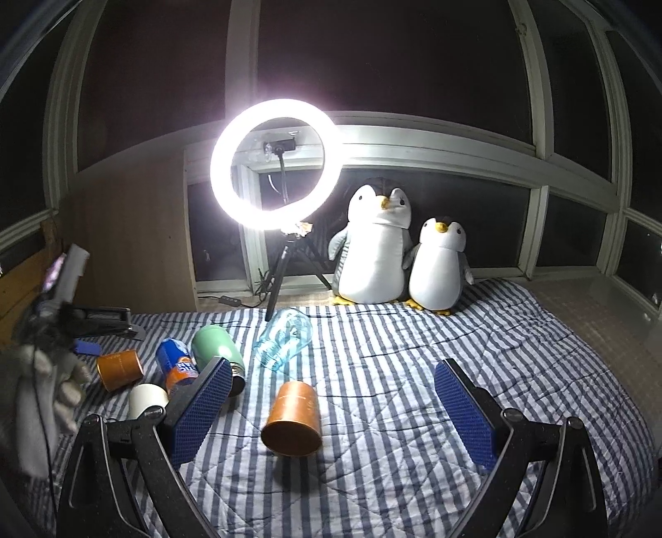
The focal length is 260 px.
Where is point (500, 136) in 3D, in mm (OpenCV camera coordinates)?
(501, -447, 542)

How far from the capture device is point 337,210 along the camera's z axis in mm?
636

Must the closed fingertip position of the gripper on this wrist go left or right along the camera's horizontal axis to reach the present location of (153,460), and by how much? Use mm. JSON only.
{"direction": "left", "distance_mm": 51}

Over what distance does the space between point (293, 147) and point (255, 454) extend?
0.564m

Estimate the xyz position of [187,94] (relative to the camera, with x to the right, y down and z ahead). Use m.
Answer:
(-0.370, -0.491, 0.432)

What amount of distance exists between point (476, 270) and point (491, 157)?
0.368 metres

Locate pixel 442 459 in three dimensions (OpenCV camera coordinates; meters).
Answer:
(0.141, 0.221, 0.250)

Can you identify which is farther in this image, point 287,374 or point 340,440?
point 287,374

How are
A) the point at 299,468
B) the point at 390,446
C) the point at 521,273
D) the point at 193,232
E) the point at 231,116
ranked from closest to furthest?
the point at 299,468 → the point at 390,446 → the point at 231,116 → the point at 193,232 → the point at 521,273

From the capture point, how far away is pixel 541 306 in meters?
0.463

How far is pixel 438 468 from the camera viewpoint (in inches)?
9.43

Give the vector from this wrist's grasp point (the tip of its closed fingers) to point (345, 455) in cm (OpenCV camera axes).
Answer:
(1.6, 17.8, 14.5)

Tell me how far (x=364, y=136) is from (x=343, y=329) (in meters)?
0.431

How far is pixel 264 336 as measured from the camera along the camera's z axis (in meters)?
0.412

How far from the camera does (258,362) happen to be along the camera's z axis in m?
0.432

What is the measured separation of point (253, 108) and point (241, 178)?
8.85 inches

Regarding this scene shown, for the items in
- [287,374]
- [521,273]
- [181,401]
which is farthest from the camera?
[521,273]

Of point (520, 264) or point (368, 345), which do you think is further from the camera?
point (520, 264)

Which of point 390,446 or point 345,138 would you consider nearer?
point 390,446

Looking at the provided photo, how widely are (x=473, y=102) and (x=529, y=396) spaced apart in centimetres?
74.6

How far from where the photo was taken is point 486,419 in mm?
66

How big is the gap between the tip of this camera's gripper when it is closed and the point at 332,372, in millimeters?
299

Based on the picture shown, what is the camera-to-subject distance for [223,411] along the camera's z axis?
33.2cm

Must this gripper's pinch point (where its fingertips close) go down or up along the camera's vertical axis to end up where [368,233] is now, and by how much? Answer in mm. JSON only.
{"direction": "up", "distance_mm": 155}

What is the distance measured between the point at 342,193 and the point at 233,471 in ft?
2.036

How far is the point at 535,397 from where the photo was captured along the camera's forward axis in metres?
0.288

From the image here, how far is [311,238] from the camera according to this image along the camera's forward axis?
667mm
